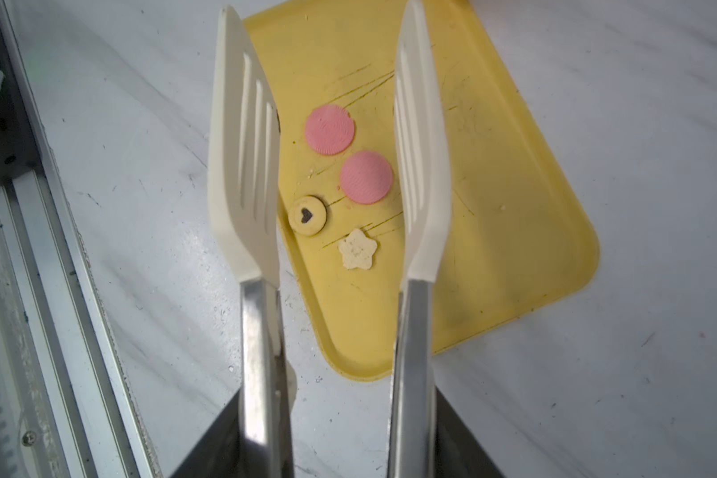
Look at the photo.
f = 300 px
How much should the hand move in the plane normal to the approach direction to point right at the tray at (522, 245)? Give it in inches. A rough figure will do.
The sideways and vertical offset from the gripper's axis to the tray at (522, 245) is 6 in to the right and 1 in down.

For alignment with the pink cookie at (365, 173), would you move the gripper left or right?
It's right for the pink cookie at (365, 173).

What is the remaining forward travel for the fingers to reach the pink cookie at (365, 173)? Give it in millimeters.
178 mm in the pointing direction.

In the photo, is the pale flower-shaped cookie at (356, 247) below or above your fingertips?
The pale flower-shaped cookie at (356, 247) appears above the fingertips in the photo.

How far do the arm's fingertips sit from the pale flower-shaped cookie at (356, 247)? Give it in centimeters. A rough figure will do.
roughly 14 cm

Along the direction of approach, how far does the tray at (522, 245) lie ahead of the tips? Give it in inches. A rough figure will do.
The tray at (522, 245): 6 in.

